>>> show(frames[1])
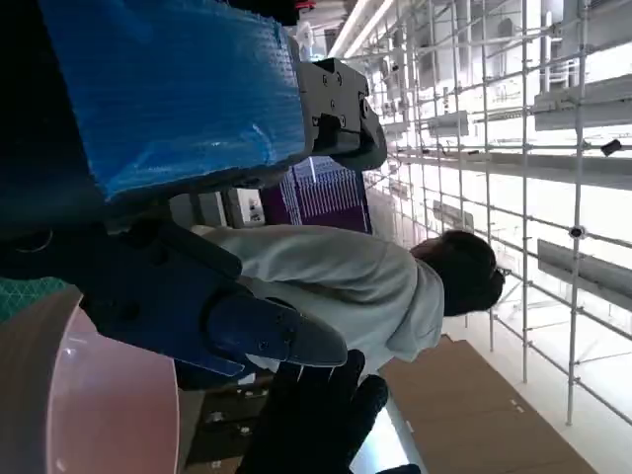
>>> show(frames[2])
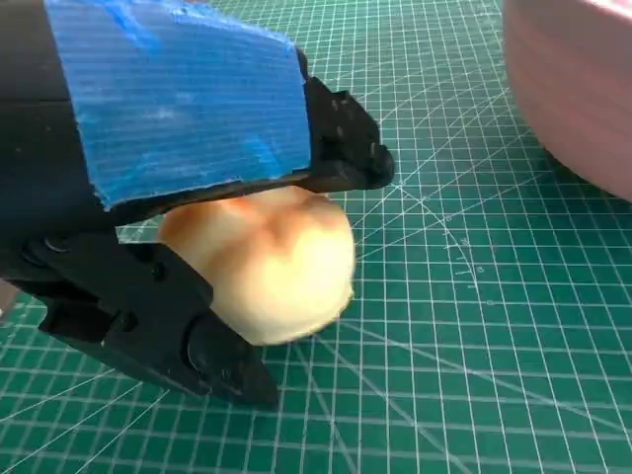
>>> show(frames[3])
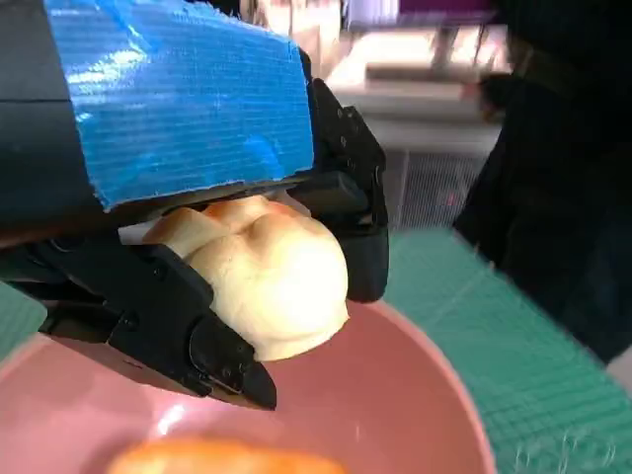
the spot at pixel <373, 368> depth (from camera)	0.2 m.
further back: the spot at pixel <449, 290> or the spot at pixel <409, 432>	The spot at pixel <449, 290>.
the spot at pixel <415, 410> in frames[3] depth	0.2 m.
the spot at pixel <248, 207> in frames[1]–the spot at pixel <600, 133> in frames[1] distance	2.6 m.
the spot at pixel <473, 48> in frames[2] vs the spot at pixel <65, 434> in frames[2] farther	The spot at pixel <473, 48> in frames[2].
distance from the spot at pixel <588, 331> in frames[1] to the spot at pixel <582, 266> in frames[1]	0.5 m.
